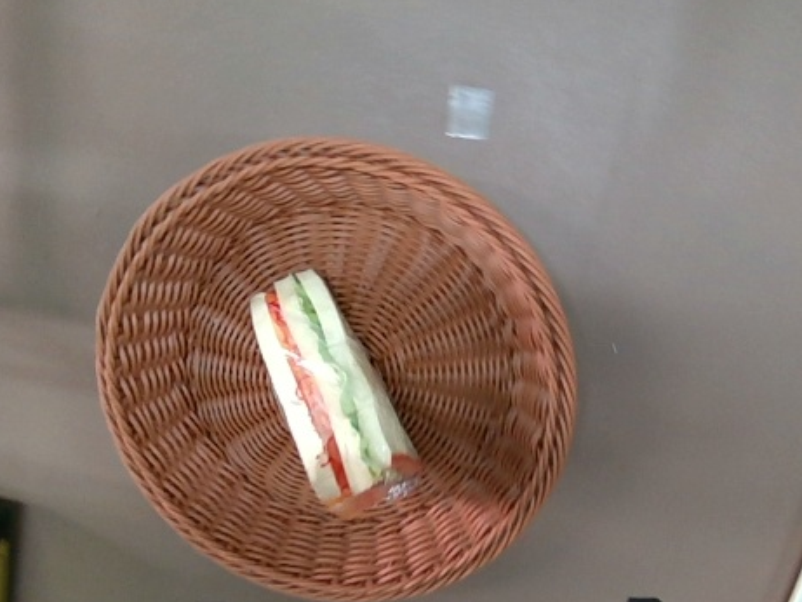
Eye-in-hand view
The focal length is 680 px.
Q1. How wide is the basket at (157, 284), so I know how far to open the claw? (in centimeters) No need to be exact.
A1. That'd be about 30 centimeters.

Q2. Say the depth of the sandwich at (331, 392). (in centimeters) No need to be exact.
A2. 37 centimeters from the camera.

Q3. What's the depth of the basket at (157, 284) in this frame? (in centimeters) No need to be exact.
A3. About 42 centimeters.

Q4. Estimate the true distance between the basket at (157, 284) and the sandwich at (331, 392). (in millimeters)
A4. They're about 143 millimeters apart.

